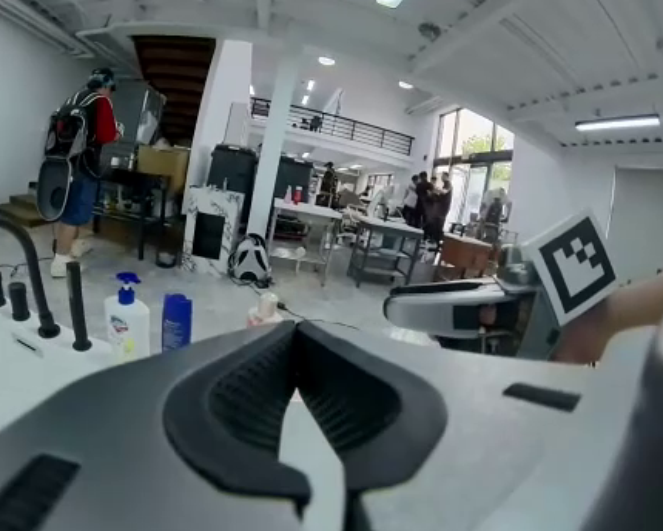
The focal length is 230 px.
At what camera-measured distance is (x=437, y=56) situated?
1804 millimetres

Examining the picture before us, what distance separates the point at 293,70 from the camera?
195.9cm

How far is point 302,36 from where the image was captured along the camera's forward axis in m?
1.801

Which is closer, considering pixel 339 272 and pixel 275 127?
pixel 275 127

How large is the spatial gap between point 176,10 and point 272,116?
71.24 inches

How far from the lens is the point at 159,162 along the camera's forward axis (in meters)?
1.944

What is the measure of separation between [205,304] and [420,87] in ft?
11.501

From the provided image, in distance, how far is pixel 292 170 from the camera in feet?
8.546

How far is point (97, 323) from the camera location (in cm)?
102.1

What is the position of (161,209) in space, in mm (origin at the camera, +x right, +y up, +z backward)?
(-1844, 544, -2066)

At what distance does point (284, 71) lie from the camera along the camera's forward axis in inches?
76.45

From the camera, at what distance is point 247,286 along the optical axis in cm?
210.1

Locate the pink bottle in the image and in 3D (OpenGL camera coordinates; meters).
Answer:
(264, 309), at (-0.115, -0.080, -0.403)

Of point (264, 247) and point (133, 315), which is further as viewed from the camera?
point (264, 247)

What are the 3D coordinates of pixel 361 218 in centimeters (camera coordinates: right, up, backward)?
(38.8, 58.5, -290.7)

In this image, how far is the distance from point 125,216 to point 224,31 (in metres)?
2.392

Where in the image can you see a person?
(84,169)

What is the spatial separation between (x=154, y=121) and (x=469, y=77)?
4342 mm

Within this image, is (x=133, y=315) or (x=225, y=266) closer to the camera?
(x=133, y=315)
